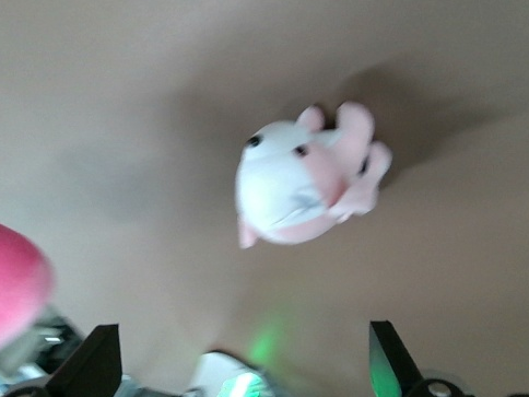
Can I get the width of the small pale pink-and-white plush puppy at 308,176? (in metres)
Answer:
0.105 metres
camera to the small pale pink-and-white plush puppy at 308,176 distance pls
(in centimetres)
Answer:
36.0 centimetres
